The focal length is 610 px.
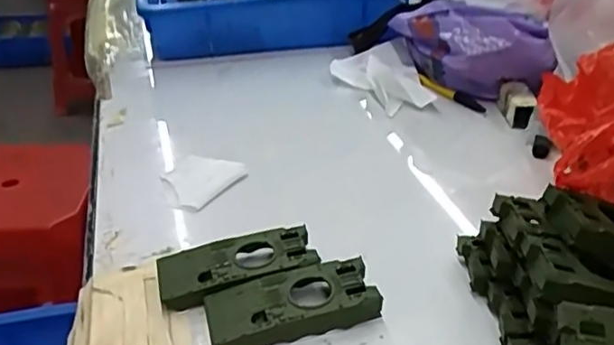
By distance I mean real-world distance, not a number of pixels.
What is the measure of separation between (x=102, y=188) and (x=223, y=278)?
18.1 cm

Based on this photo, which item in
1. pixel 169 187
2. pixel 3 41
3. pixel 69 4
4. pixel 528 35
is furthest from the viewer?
pixel 3 41

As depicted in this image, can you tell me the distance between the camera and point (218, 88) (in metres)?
0.77

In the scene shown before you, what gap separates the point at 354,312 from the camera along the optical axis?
0.38 metres

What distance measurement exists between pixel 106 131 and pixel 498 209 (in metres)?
0.40

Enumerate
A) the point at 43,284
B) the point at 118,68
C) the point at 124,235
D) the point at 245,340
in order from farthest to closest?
the point at 43,284 > the point at 118,68 > the point at 124,235 > the point at 245,340

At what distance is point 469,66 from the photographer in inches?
25.09

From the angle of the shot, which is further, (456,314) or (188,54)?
(188,54)

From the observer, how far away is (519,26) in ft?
2.09

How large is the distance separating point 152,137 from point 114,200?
0.11 metres

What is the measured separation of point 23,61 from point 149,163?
217.5cm

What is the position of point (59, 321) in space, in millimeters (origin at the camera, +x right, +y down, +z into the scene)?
(-247, 150, 628)

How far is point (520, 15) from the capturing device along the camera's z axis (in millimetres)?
643

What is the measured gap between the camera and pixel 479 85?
65.6 centimetres

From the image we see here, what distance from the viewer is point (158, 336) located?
1.242ft

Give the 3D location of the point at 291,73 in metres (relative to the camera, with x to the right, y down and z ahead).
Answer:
(-0.019, -0.124, 0.779)

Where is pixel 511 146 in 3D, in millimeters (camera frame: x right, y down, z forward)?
(212, -27, 628)

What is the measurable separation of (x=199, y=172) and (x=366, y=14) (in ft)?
1.28

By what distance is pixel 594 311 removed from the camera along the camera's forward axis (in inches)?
11.82

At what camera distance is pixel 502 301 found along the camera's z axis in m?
0.38

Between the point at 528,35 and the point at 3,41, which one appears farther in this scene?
the point at 3,41

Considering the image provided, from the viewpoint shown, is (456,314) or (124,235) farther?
(124,235)

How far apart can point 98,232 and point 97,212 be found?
0.082 ft
